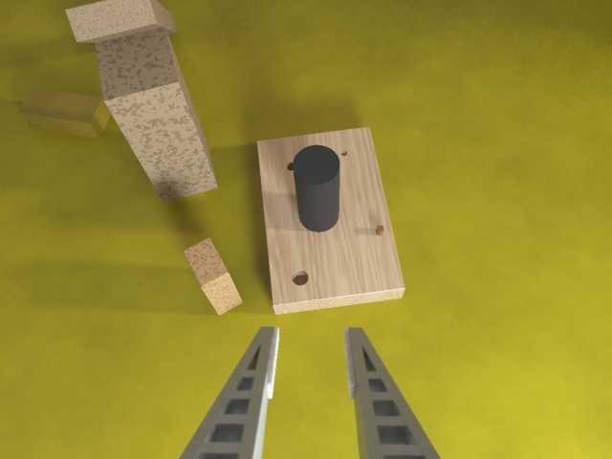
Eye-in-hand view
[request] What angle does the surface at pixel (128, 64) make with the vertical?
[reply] Approximately 90°.
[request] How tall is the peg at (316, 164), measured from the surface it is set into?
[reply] Approximately 6.7 centimeters.
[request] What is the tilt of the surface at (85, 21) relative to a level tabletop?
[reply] Approximately 47°.
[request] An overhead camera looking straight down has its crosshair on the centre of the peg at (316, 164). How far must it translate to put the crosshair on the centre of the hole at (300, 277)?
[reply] Approximately 5.3 centimeters.
